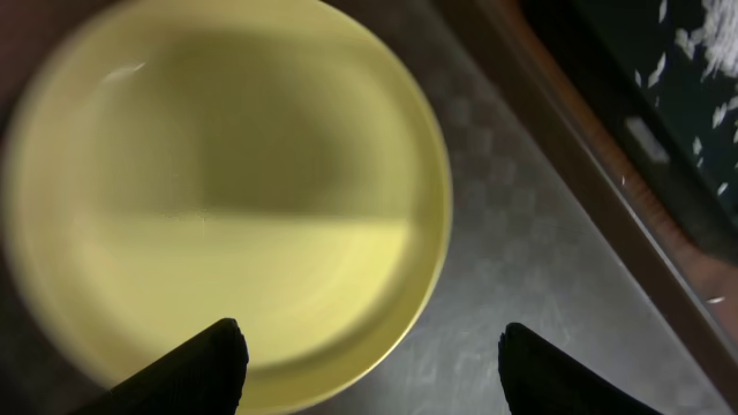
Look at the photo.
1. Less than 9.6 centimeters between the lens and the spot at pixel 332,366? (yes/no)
No.
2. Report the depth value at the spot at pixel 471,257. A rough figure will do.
The depth is 18 centimeters.
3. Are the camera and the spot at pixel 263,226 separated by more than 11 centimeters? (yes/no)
Yes.
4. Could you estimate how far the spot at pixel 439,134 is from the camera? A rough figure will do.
It's 16 centimeters away.
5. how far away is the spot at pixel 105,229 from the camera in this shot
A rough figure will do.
That's 18 centimeters.
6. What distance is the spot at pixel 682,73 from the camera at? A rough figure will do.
18 centimeters, roughly.
